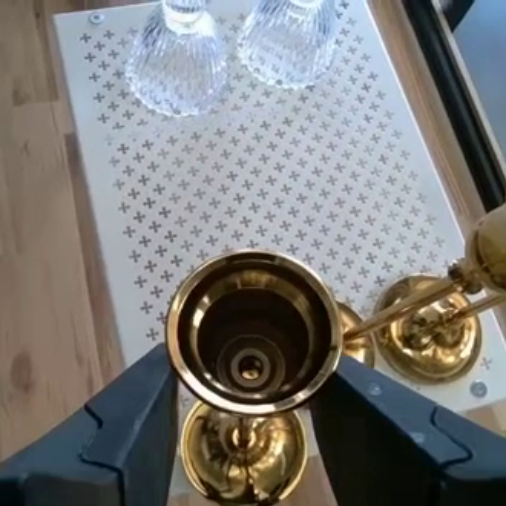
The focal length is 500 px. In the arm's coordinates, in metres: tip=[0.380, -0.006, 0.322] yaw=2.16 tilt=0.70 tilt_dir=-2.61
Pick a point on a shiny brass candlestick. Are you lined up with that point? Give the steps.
Shiny brass candlestick: at (264, 331)
Spot straight below the gripper: (247, 364)
Offset right in the picture ~ 0.004 m
Offset up in the picture ~ 0.007 m
Picture right, in the arm's axes = (cos(yaw), sin(yaw)) = (cos(2.16), sin(2.16)) = (-0.556, 0.831)
Picture up, in the arm's axes = (-sin(yaw), cos(yaw)) = (-0.831, -0.556)
Move = offset right * picture right + offset up * picture up = 0.004 * (-0.556, 0.831) + 0.007 * (-0.831, -0.556) = (-0.008, -0.001) m
Target = tip + move = (0.380, -0.006) + (-0.008, -0.001) = (0.372, -0.007) m
Length of the move = sqrt((-0.008)**2 + (-0.001)**2) = 0.008 m
Lined up (within 0.02 m)? 0.008 < 0.02, so yes
